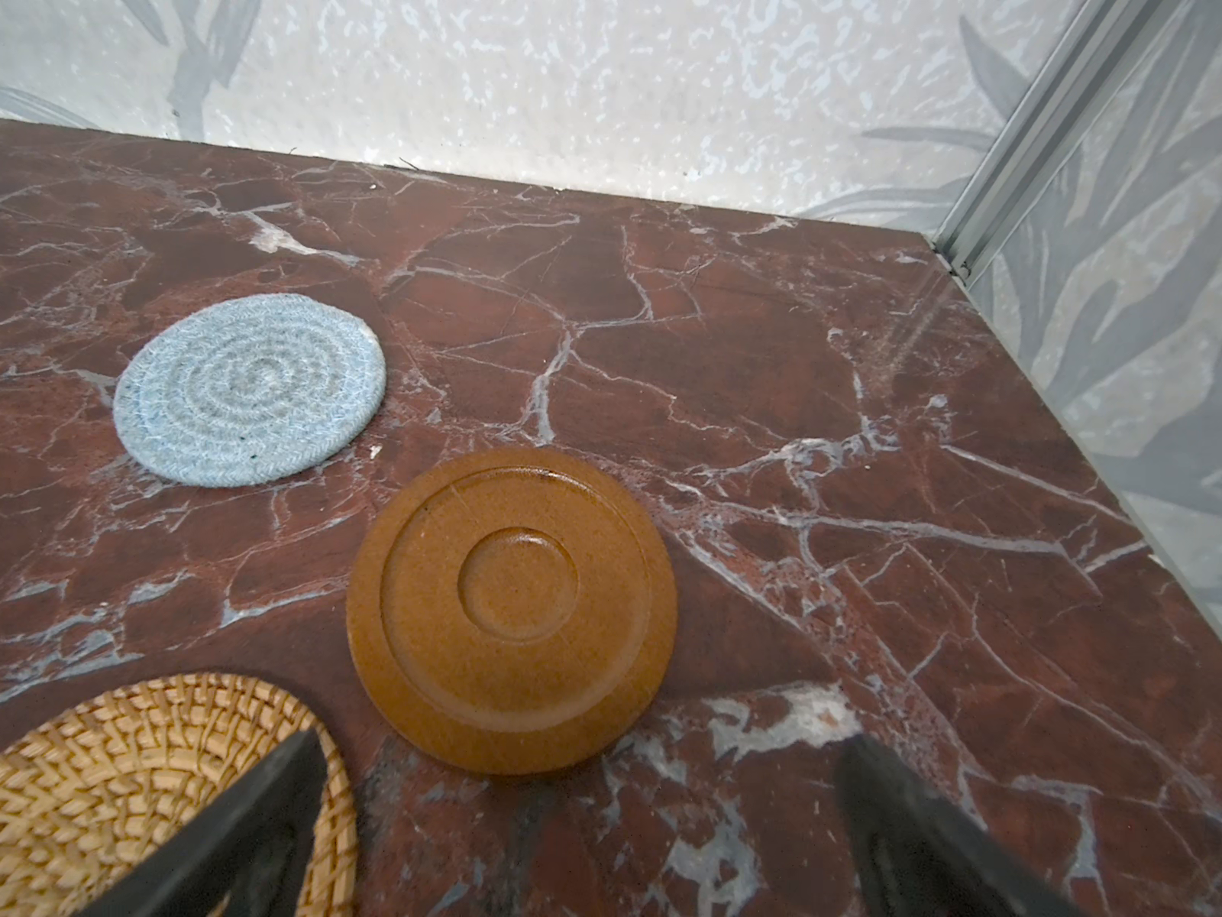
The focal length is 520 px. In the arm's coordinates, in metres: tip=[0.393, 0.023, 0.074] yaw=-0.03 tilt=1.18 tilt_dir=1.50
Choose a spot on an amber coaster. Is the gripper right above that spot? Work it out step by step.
Amber coaster: at (513, 608)
Spot straight below the gripper: (543, 821)
Offset right in the image ≈ -0.012 m
Offset up in the image ≈ 0.054 m
Image right, in the arm's axes = (cos(yaw), sin(yaw)) = (cos(-0.03), sin(-0.03)) = (1.000, -0.030)
Image up, in the arm's axes = (-sin(yaw), cos(yaw)) = (0.030, 1.000)
Move = offset right * image right + offset up * image up = -0.012 * (1.000, -0.030) + 0.054 * (0.030, 1.000) = (-0.010, 0.054) m
New position = tip + move = (0.393, 0.023) + (-0.010, 0.054) = (0.383, 0.077) m
Length of the move = sqrt((-0.010)^2 + 0.054^2) = 0.055 m
Lined up (within 0.02 m)? 0.055 >= 0.02, so no
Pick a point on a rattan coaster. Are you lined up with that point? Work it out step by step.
Rattan coaster: at (95, 793)
Spot straight below the gripper: (543, 821)
Offset right in the image ≈ -0.116 m
Offset up in the image ≈ 0.005 m
Image right, in the arm's axes = (cos(yaw), sin(yaw)) = (cos(-0.03), sin(-0.03)) = (1.000, -0.030)
Image up, in the arm's axes = (-sin(yaw), cos(yaw)) = (0.030, 1.000)
Move = offset right * image right + offset up * image up = -0.116 * (1.000, -0.030) + 0.005 * (0.030, 1.000) = (-0.116, 0.008) m
New position = tip + move = (0.393, 0.023) + (-0.116, 0.008) = (0.277, 0.031) m
Length of the move = sqrt((-0.116)^2 + 0.008^2) = 0.116 m
Lined up (within 0.02 m)? 0.116 >= 0.02, so no
